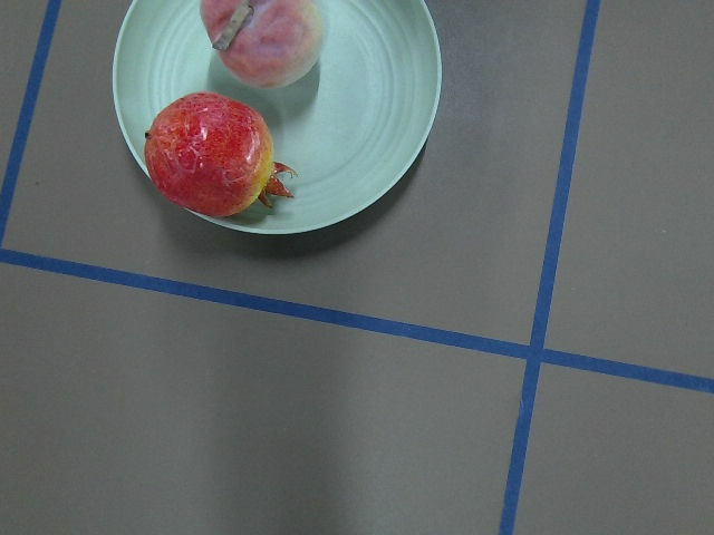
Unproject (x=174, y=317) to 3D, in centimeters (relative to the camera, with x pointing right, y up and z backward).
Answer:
(-13.5, -3.8, -38.0)

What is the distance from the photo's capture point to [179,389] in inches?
14.82

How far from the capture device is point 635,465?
37.1 centimetres

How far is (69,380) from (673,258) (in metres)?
0.454

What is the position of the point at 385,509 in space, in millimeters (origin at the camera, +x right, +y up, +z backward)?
(20, -176, -371)

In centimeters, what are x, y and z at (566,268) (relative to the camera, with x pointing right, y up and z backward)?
(15.4, -0.2, -38.0)

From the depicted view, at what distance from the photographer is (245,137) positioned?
0.315 metres

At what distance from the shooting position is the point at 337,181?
37.7 cm

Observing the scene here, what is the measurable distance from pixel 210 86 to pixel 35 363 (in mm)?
243

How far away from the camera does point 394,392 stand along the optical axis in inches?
14.79

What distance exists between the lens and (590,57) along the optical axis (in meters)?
0.391

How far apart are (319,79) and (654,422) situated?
1.157 feet

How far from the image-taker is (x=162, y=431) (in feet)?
1.229

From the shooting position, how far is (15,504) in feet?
1.219

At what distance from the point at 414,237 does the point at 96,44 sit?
285mm

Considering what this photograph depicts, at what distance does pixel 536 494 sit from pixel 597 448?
56 millimetres

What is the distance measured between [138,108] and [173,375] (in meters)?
0.195

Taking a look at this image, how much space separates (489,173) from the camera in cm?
38.5
